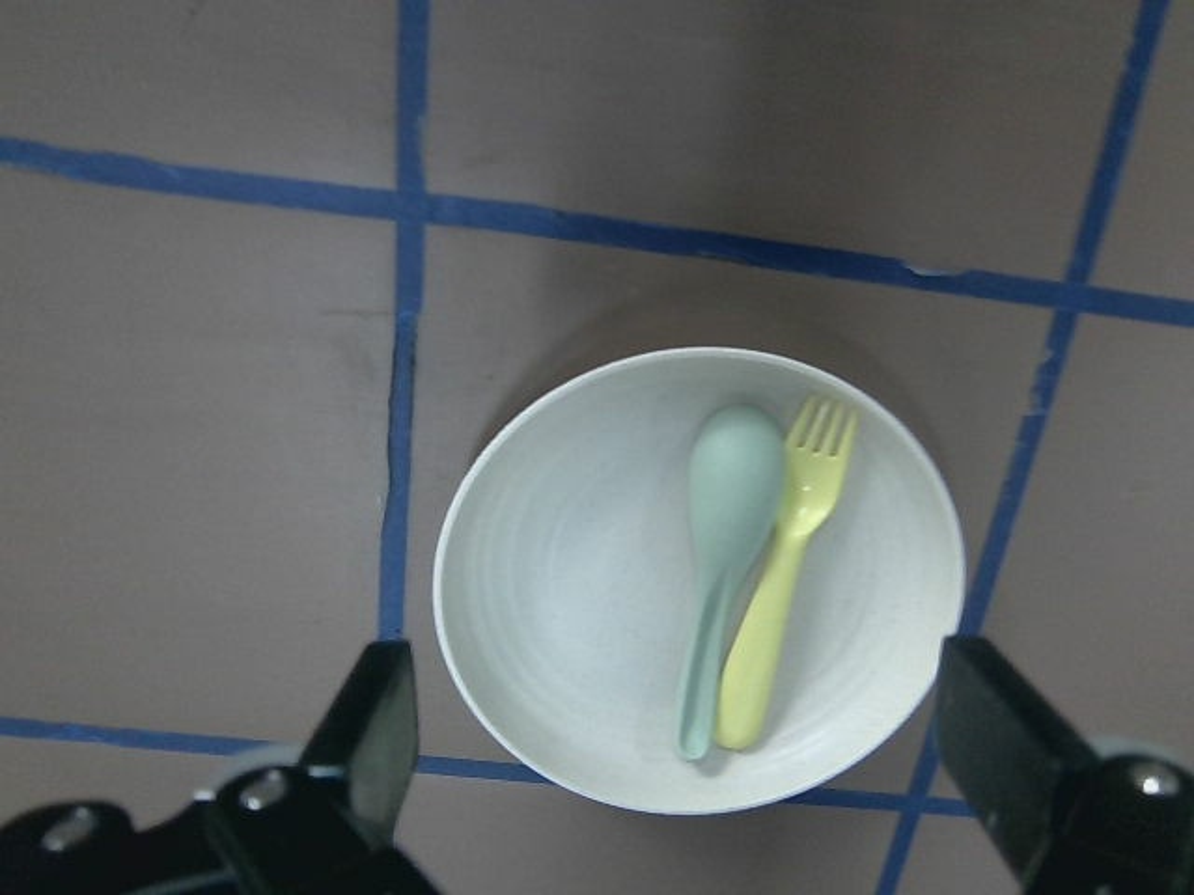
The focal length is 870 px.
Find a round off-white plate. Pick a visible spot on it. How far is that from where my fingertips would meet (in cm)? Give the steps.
Where the fingertips would meet: at (674, 656), depth ≈ 15.9 cm
Round off-white plate: at (566, 601), depth ≈ 35.0 cm
Ahead = object depth − fingertip depth = 35.0 − 15.9 = 19.1 cm
Right of the fingertips ≈ -3.0 cm
Down from the fingertips ≈ 2.4 cm
Distance = √(ahead² + right² + down²) = √(19.1² + (-3.0)² + 2.4²) = 19.5 cm
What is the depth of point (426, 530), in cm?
34.3
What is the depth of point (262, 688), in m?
0.365
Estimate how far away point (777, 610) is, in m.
0.347
